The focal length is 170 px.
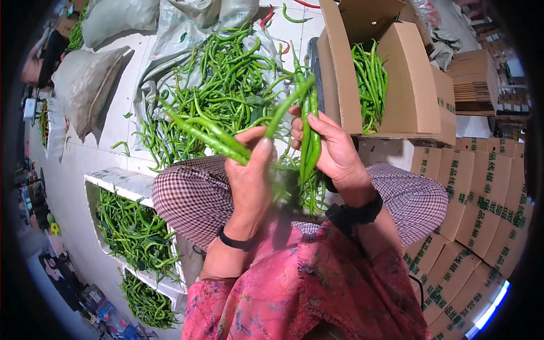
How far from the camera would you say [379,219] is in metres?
0.255

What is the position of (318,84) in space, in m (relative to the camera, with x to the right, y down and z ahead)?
(0.156, -0.261, 0.544)

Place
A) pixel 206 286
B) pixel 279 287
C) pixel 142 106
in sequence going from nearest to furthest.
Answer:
pixel 279 287, pixel 206 286, pixel 142 106

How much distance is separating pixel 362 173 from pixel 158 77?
0.850 metres

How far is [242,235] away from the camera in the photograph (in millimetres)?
269

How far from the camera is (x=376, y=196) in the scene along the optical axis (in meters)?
0.261

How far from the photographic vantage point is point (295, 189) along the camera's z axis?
697 mm

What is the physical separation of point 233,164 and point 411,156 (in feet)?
2.843

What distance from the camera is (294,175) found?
0.689 metres

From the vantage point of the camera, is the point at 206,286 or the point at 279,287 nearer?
the point at 279,287

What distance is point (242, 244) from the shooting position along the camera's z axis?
0.281m

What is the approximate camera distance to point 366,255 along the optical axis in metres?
0.303

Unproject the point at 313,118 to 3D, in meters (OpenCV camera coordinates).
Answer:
(0.060, -0.061, 0.247)

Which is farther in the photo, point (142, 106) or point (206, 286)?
point (142, 106)

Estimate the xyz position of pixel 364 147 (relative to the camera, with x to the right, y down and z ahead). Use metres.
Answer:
(0.391, -0.055, 0.671)

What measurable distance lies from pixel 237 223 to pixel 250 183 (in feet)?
0.254

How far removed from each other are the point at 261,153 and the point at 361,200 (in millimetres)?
185

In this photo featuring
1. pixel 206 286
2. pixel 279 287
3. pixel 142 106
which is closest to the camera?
pixel 279 287

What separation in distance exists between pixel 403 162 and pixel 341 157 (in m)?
0.687

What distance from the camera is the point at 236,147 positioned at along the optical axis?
0.240 m

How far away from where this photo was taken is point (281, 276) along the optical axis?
0.229 meters

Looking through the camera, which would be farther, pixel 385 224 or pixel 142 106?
pixel 142 106

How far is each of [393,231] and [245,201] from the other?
0.278 metres
